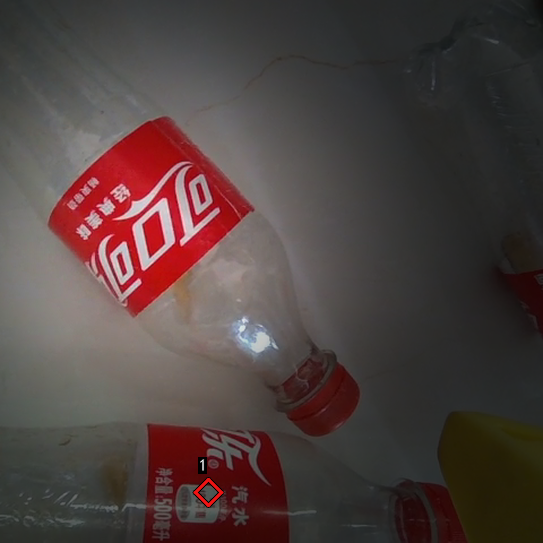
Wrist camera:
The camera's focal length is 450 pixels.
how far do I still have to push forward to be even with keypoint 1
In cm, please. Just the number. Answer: 2.5
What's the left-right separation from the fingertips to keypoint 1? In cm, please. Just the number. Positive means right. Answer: -0.2
